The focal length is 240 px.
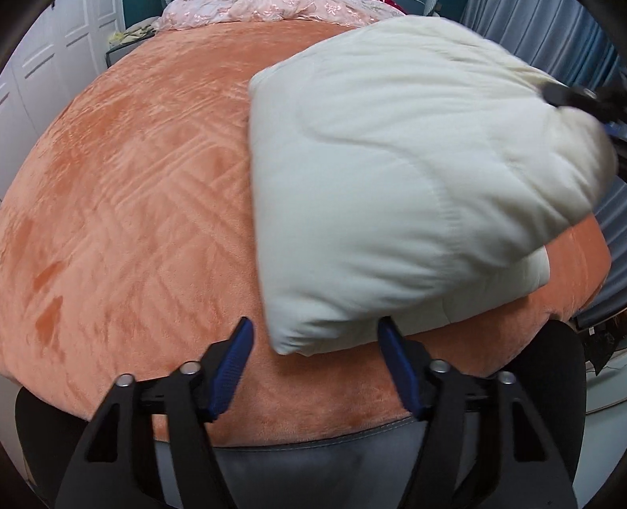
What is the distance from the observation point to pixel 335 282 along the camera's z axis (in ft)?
0.342

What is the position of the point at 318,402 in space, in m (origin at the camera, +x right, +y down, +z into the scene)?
(0.003, 0.101, 0.145)

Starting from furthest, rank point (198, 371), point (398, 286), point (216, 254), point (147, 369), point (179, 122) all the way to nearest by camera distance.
point (179, 122) → point (216, 254) → point (147, 369) → point (398, 286) → point (198, 371)

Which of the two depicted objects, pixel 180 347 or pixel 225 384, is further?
pixel 180 347

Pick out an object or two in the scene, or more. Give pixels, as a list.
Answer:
- quilted garment (414, 167)
- curtain (615, 219)

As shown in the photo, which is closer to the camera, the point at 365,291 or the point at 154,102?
the point at 365,291

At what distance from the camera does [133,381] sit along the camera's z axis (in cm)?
6.0

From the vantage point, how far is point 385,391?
0.505ft

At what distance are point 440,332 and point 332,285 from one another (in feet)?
0.440

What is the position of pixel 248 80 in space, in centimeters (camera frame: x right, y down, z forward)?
(-11.2, -30.1, 33.5)

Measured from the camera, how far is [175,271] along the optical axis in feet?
0.552

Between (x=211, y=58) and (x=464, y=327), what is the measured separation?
2.281 feet

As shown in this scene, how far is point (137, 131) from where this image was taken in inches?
9.93

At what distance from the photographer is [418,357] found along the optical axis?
8.1 cm

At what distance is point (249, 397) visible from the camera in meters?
0.139

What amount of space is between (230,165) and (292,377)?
0.205 meters

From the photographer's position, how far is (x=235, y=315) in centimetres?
16.1

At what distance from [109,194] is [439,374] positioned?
0.310m
